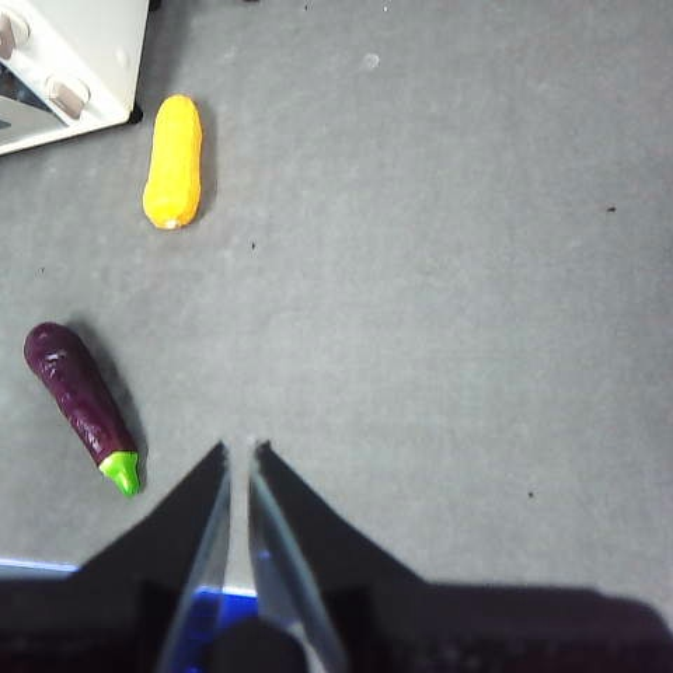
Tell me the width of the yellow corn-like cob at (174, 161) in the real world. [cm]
About 4.2 cm.

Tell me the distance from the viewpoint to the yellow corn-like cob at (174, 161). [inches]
About 20.6 in.

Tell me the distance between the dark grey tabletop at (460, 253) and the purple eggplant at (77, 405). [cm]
About 30.2 cm.

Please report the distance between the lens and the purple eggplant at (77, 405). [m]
About 0.484 m.

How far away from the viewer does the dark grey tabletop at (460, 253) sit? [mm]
About 436 mm.

